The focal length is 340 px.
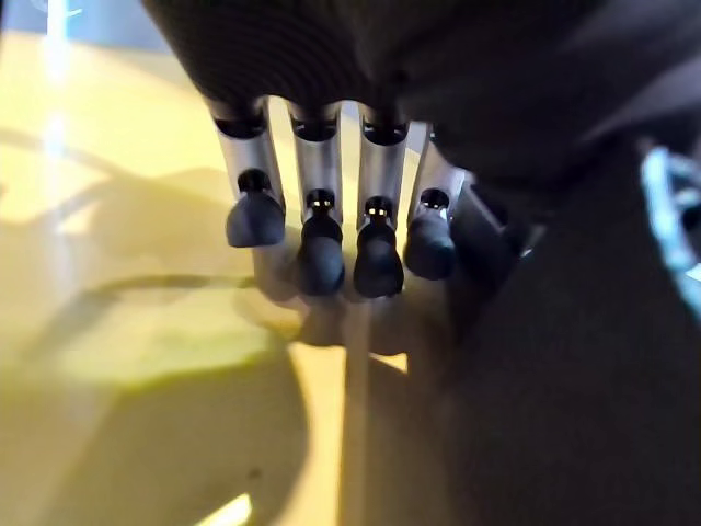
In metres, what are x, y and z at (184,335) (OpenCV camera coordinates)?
(-0.043, 0.013, 0.085)

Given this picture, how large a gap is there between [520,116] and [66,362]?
98 mm

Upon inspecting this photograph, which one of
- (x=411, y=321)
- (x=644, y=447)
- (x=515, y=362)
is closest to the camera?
(x=644, y=447)

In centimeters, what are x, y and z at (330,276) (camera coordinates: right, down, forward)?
(-0.9, -0.2, 10.8)

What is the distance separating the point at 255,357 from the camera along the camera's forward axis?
0.288 ft

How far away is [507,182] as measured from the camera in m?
0.07

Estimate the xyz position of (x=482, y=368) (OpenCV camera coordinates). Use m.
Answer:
(0.031, 0.022, 0.087)

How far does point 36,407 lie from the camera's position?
0.06 metres

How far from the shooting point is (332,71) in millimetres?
64

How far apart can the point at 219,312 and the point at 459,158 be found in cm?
7.2

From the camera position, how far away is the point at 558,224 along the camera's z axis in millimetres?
66

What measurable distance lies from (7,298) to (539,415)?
12.1 centimetres

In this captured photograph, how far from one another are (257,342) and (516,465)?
7.0cm

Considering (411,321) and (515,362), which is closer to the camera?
(515,362)

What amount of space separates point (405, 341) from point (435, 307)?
0.02 meters

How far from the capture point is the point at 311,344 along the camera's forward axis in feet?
0.32

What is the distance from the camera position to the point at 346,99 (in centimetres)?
7.5

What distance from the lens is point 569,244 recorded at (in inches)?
2.48

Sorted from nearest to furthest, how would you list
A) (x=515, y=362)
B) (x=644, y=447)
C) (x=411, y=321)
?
(x=644, y=447) < (x=515, y=362) < (x=411, y=321)

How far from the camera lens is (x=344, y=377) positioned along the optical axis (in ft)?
0.31

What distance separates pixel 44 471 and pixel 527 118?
99 mm

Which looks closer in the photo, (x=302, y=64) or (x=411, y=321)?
(x=302, y=64)

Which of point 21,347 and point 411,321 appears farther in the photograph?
point 411,321
